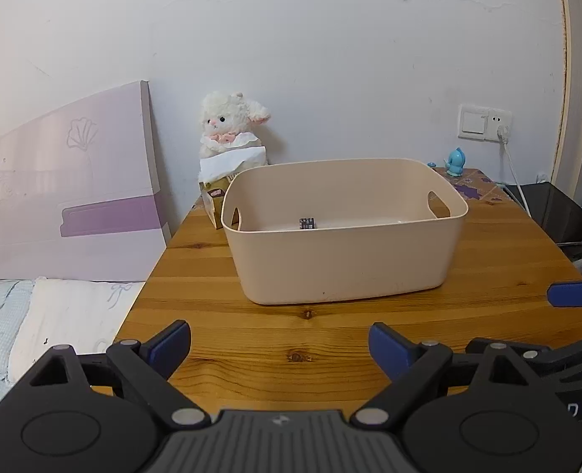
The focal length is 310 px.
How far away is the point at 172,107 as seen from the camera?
0.70 m

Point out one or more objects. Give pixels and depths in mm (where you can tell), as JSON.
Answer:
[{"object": "white plush lamb", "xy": [230, 124], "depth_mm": 623}, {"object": "beige plastic bin", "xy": [343, 262], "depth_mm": 331}, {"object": "bed headboard", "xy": [71, 178], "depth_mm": 709}, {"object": "wooden table", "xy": [364, 346]}, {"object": "tissue box", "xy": [213, 195], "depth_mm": 537}]

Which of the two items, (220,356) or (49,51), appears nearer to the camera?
(220,356)

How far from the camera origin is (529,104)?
2.078ft

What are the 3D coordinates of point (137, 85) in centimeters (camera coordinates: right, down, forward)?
(-36.8, -37.0, 63.1)

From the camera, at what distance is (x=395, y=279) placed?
353 mm

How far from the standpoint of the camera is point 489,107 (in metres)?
0.66

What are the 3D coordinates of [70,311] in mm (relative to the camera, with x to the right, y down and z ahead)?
(-656, 218, 746)

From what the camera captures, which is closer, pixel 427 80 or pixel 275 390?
pixel 275 390

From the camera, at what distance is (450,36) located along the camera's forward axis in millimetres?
574

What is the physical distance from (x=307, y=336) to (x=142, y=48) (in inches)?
29.55

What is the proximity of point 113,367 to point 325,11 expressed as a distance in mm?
753

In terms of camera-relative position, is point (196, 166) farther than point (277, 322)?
Yes

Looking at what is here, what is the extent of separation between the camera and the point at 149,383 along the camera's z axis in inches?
2.69

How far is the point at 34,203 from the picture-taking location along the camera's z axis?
73.9cm

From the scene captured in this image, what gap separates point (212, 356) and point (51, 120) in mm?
822

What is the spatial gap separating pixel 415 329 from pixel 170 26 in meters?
0.79

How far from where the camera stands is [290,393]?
282 millimetres
